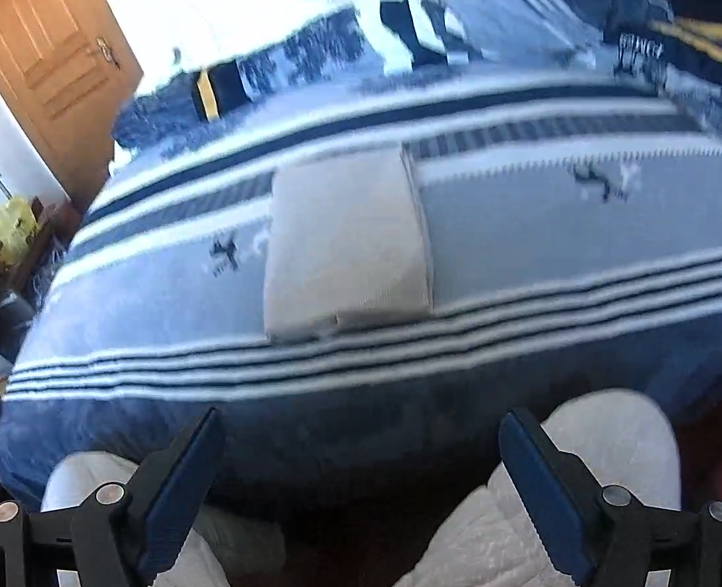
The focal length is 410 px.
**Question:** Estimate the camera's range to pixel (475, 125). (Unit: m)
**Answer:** 0.73

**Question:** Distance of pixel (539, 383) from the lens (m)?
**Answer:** 0.40

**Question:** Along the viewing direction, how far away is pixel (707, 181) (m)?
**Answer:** 0.49

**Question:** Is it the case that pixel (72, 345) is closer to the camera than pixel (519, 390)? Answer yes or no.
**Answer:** No

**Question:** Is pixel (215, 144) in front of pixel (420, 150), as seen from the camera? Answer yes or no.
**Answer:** No

